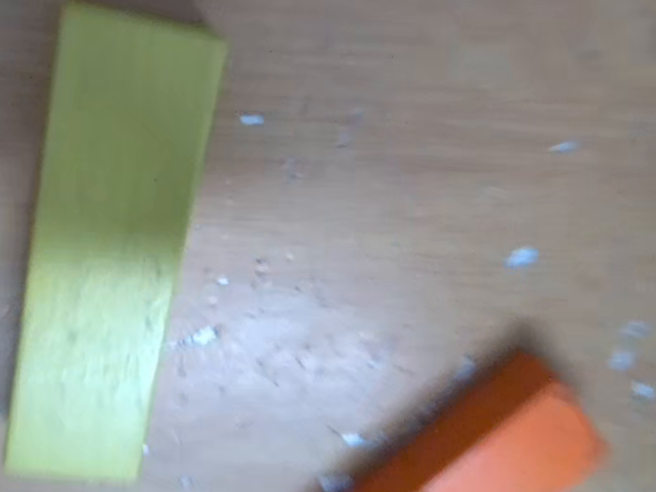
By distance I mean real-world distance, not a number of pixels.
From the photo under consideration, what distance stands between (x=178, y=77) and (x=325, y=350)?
0.074 meters

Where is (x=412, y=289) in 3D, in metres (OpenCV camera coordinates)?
(0.017, 0.009, 0.158)

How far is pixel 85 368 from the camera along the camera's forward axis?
0.395ft

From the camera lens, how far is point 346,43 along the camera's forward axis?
0.428ft

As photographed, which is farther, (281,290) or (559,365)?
(559,365)

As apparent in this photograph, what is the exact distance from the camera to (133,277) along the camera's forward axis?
11.8 centimetres

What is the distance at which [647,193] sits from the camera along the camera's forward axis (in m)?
0.172

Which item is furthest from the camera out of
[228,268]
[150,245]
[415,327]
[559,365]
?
[559,365]

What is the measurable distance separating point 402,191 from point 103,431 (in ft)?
0.263

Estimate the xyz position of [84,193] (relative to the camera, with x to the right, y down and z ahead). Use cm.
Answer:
(-4.4, -0.9, 11.0)

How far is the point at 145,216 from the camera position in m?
0.116

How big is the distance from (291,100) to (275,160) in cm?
1.2

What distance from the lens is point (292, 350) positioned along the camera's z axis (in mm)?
153

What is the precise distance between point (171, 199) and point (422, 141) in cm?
5.7

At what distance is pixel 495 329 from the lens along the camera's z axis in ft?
0.562

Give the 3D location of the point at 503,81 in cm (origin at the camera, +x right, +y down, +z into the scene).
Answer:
(3.4, -3.2, 14.7)

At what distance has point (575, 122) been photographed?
15.7 cm

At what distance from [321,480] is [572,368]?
0.228 feet

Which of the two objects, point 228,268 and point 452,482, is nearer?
point 228,268

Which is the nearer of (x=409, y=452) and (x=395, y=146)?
(x=395, y=146)

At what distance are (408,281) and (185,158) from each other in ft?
0.212

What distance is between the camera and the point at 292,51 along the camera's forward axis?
0.127 metres

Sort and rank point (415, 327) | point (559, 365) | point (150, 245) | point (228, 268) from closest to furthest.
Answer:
point (150, 245), point (228, 268), point (415, 327), point (559, 365)
